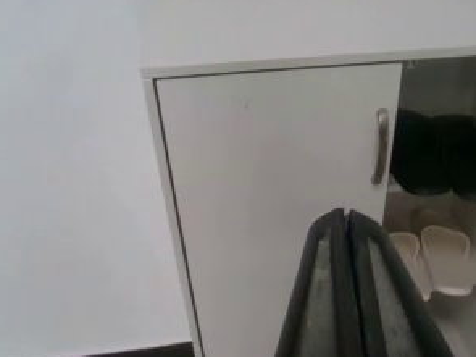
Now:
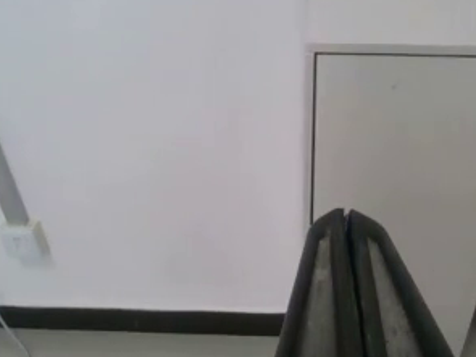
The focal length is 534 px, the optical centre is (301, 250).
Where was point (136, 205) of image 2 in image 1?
out of view
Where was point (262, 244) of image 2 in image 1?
[146, 276]
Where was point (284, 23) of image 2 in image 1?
[128, 41]
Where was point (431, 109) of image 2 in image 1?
[289, 124]
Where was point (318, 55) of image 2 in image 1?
[158, 81]
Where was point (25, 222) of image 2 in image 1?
out of view
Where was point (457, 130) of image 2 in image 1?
[320, 142]
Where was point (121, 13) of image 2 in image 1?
out of view
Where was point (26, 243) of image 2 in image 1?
out of view
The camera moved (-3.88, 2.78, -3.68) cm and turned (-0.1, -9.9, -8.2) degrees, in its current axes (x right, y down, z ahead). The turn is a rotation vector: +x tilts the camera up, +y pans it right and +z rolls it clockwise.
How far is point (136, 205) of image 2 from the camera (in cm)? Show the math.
Same point in image 1: out of view, so can't triangulate
Depth by eye ~ 96.0 cm
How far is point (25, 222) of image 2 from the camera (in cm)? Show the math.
Same point in image 1: out of view, so can't triangulate
Depth by eye ~ 97.8 cm
